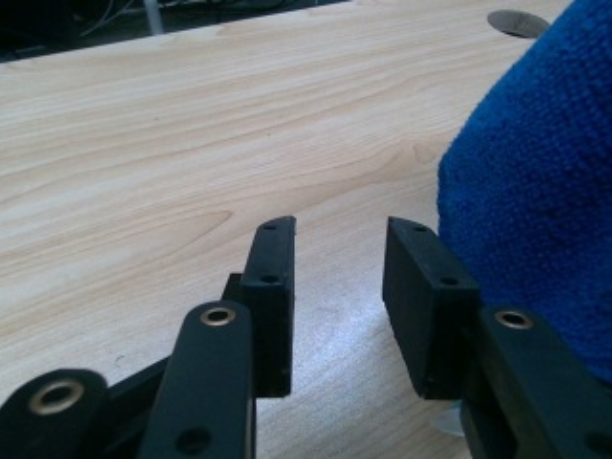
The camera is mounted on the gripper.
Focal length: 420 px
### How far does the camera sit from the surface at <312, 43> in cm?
28.7

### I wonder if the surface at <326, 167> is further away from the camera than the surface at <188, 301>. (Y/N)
Y.

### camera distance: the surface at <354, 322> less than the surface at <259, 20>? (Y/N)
Y.

